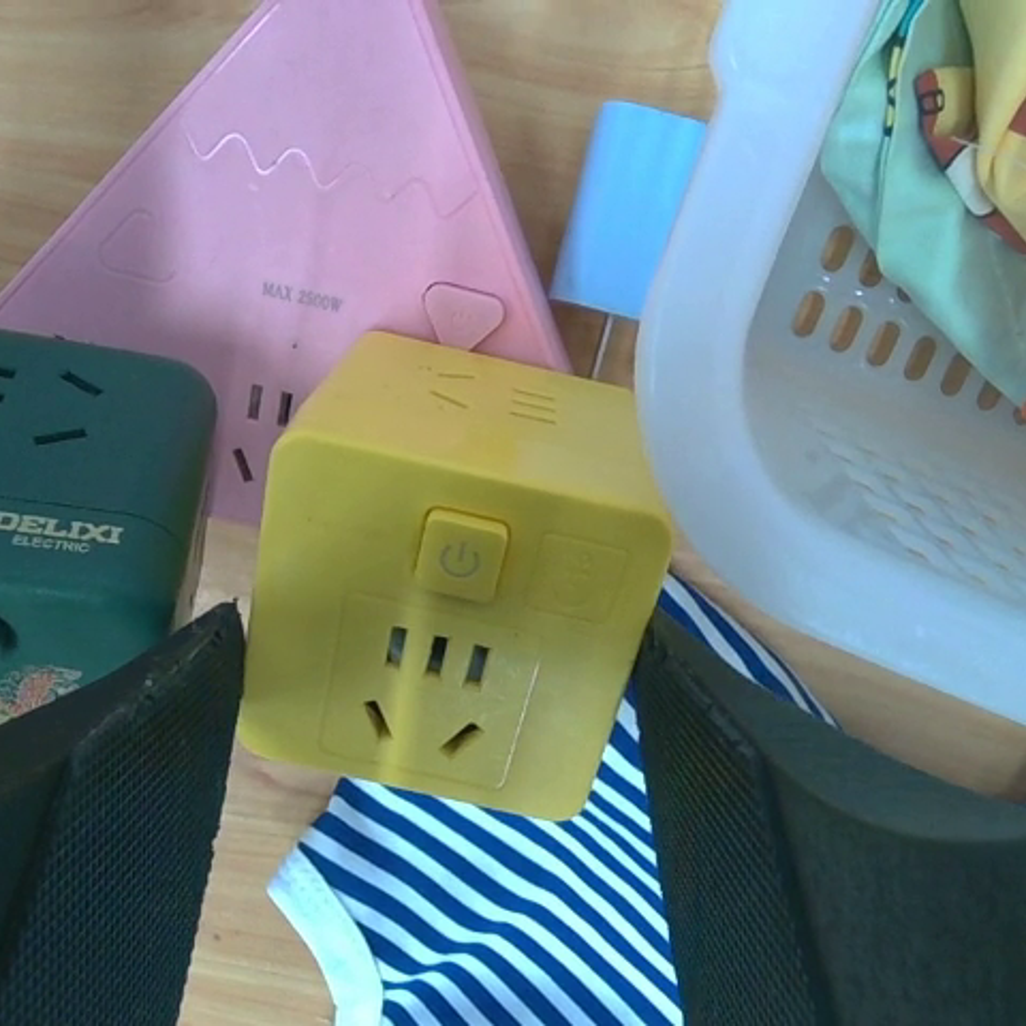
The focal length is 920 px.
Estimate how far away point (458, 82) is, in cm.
17.0
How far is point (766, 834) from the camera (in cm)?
8.0
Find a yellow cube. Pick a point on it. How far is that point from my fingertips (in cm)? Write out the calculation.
Where the fingertips would meet: at (437, 629), depth ≈ 14.9 cm
Yellow cube: at (467, 529), depth ≈ 12.7 cm
Ahead = object depth − fingertip depth = 12.7 − 14.9 = -2.2 cm
Right of the fingertips ≈ 0.5 cm
Down from the fingertips ≈ -1.7 cm
Total distance = √(ahead² + right² + down²) = √((-2.2)² + 0.5² + (-1.7)²) = 2.8 cm
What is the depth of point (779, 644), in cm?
23.4
